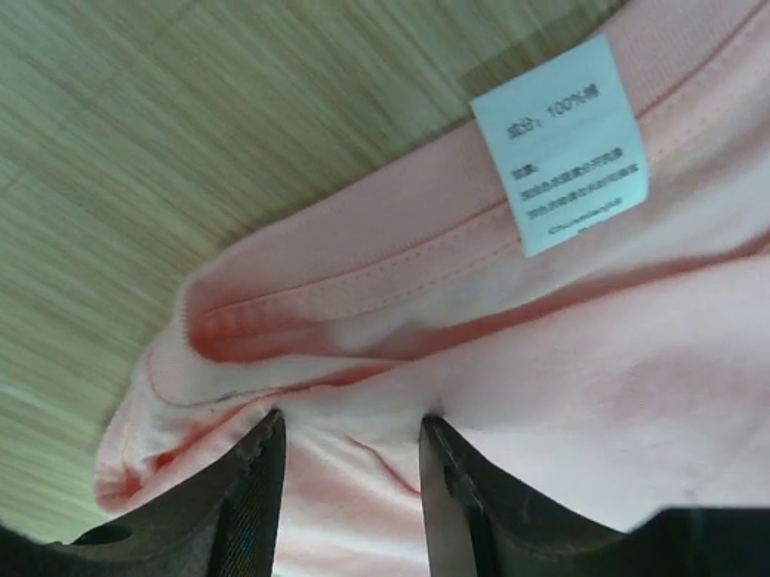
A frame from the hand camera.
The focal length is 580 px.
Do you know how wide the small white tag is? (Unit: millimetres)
27 mm.
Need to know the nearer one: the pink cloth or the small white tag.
The small white tag.
